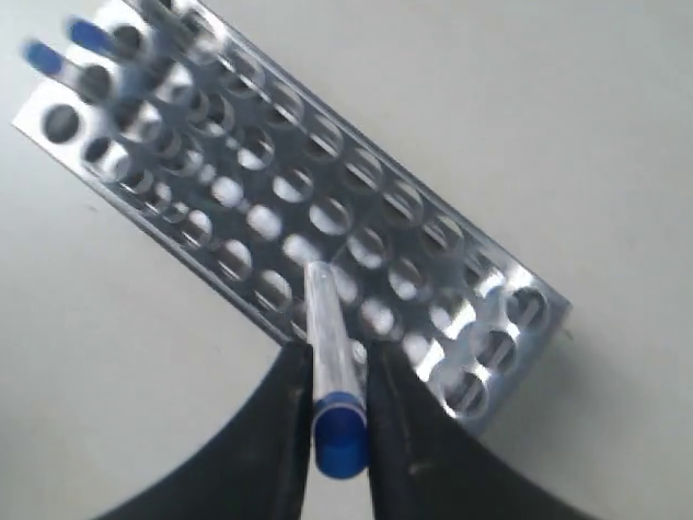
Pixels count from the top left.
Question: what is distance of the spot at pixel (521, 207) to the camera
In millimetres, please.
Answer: 364 mm

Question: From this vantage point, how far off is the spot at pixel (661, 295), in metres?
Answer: 0.362 m

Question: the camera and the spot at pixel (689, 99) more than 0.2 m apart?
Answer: Yep

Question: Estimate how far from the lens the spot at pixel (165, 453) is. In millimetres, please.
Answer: 351 mm

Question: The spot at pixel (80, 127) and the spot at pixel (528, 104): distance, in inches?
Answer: 10.9 in

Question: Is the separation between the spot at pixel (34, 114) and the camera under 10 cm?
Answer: Nope

